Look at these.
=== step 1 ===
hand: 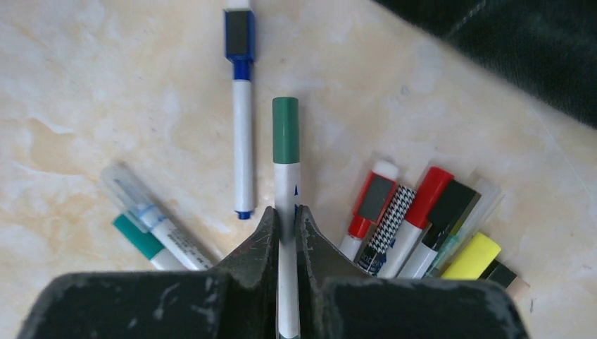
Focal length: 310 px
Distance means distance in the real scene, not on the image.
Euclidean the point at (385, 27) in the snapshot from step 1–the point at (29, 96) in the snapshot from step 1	20.1 cm
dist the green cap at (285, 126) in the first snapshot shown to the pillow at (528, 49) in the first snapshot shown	10.3 cm
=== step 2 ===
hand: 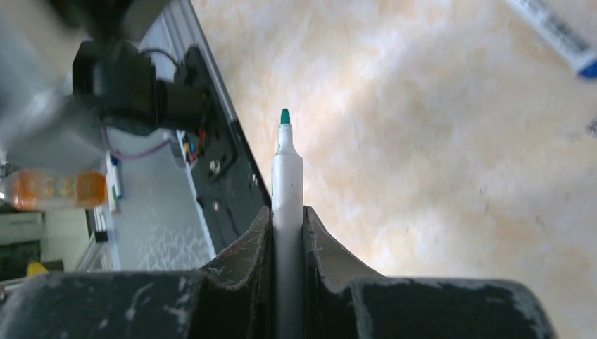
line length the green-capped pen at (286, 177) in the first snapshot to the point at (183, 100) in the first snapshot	7.4 cm
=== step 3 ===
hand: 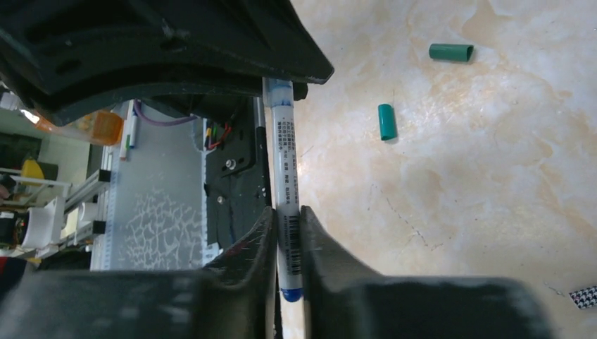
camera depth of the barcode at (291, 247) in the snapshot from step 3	13.8 cm
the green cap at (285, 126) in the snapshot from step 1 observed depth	13.8 cm
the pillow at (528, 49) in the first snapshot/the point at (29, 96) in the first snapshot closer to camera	the pillow at (528, 49) in the first snapshot
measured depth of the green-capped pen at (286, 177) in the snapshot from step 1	14.0 cm
